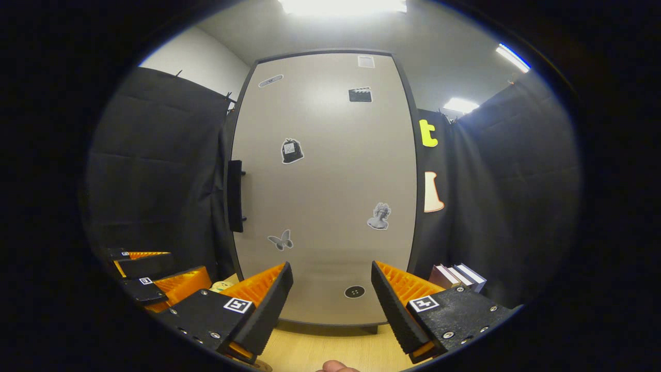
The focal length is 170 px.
For the log: distance between the spot at x=361, y=278 and the spot at x=434, y=177, in inches? Number only.
Answer: 36.4
Give me the range from the camera to the spot at x=237, y=125. Answer in inches. Number only.
Answer: 12.0
What's the straight distance from the spot at x=341, y=109 over to the door located at x=330, y=196, in inches? Number only.
Answer: 7.4
How far off is the spot at x=331, y=263 from the spot at x=237, y=125, in inches? Number only.
Answer: 15.4
